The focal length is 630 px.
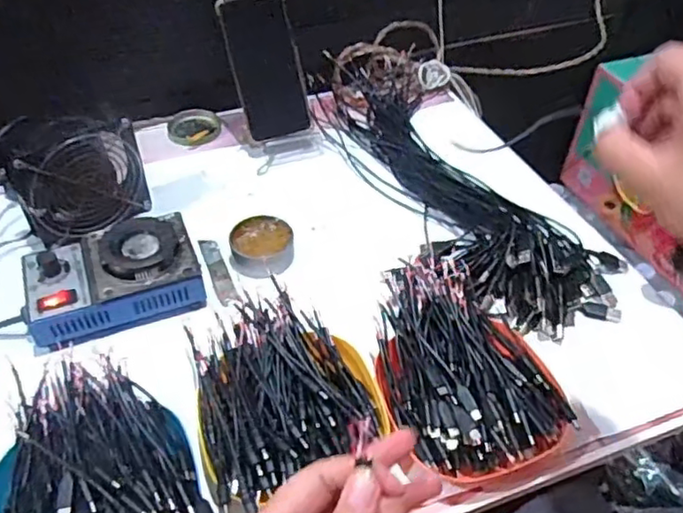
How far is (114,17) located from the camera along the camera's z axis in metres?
0.741

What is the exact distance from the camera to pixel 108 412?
0.452 m

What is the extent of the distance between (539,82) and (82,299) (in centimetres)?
67.7

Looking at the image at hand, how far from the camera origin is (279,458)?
17.15 inches

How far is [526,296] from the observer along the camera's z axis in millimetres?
566

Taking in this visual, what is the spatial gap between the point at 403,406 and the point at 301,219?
10.53 inches

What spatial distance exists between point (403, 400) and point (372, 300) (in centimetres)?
12.3

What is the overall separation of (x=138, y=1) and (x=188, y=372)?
0.480 metres

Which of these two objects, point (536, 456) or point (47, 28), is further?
point (47, 28)

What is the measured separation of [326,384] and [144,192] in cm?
32.2

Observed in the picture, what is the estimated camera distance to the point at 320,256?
632 millimetres

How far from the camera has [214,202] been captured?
696 millimetres

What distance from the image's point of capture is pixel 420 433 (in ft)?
1.500

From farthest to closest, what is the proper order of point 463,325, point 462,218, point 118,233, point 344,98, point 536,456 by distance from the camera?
1. point 344,98
2. point 462,218
3. point 118,233
4. point 463,325
5. point 536,456

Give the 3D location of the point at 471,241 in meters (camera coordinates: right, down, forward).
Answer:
(0.130, -0.015, 0.625)

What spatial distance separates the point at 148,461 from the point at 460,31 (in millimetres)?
689

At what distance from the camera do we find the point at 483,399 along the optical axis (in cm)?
45.8

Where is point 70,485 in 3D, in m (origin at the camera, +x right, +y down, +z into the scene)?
(-0.177, 0.149, 0.408)

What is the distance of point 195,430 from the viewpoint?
466 millimetres

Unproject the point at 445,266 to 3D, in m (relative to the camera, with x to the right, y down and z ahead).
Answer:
(0.091, 0.009, 0.550)

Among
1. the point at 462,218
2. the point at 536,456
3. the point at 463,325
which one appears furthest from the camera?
the point at 462,218

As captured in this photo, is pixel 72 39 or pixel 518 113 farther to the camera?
pixel 518 113

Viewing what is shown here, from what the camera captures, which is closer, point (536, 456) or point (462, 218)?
point (536, 456)
